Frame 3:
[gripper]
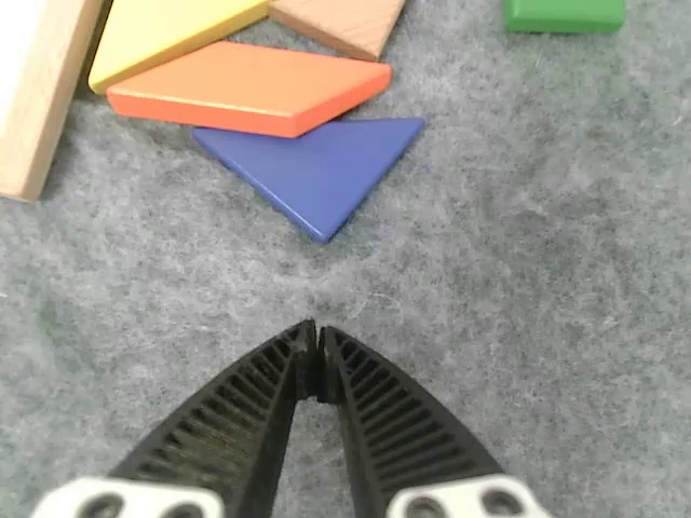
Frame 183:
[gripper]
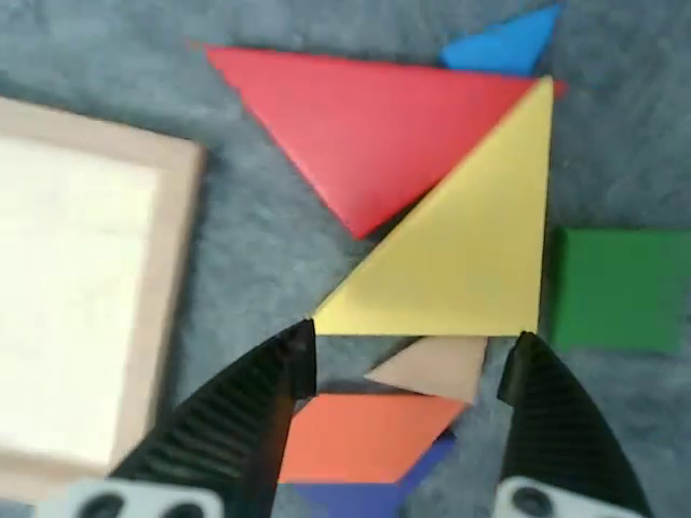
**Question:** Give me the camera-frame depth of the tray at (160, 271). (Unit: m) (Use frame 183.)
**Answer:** 0.144 m.

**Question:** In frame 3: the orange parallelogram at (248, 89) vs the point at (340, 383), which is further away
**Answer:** The orange parallelogram at (248, 89).

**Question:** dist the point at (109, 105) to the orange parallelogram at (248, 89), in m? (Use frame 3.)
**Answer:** 0.040 m.

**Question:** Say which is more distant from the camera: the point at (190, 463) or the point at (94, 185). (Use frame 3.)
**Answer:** The point at (94, 185).

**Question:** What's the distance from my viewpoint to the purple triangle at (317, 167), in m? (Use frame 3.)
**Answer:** 0.134 m.

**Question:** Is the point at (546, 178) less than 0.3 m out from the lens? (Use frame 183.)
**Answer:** Yes.

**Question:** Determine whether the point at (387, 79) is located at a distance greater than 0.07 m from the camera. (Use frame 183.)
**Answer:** Yes.

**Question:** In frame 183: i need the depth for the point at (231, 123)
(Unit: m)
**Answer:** 0.145 m.

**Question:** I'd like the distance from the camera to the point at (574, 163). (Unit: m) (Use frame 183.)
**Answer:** 0.145 m.

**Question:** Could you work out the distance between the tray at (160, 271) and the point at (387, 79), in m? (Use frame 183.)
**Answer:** 0.085 m.

